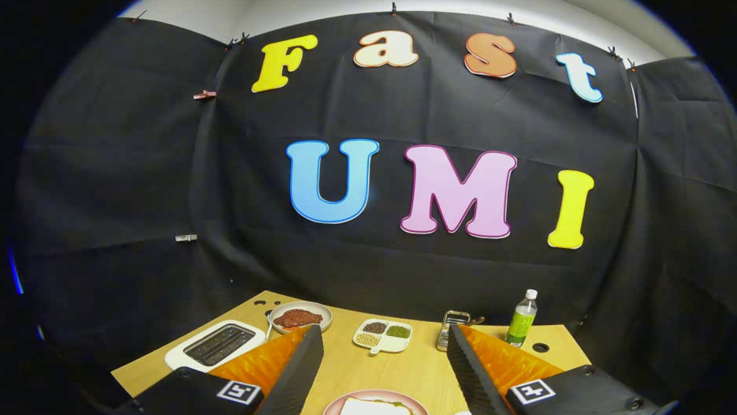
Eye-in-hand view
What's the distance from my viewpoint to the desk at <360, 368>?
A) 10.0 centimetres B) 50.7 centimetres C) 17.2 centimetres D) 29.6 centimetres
B)
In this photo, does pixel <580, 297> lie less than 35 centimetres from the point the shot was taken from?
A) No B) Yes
A)
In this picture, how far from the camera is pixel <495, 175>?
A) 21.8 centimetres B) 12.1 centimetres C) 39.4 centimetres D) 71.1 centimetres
D)
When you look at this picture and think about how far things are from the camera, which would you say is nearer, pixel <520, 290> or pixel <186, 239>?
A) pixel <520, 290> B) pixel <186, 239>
A)
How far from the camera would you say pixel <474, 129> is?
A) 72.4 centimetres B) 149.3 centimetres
A)
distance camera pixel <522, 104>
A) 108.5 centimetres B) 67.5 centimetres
B)
